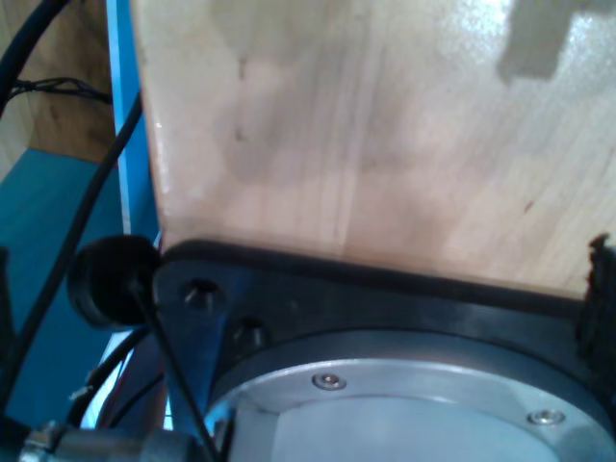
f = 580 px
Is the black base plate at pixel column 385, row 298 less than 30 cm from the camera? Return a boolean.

true

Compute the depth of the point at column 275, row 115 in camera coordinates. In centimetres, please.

11.3 cm

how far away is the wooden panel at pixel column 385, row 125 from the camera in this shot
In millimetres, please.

111 mm

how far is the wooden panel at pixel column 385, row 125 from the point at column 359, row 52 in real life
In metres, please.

0.015 m

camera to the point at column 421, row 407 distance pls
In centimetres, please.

14.0 cm

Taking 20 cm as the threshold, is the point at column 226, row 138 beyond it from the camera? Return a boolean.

false

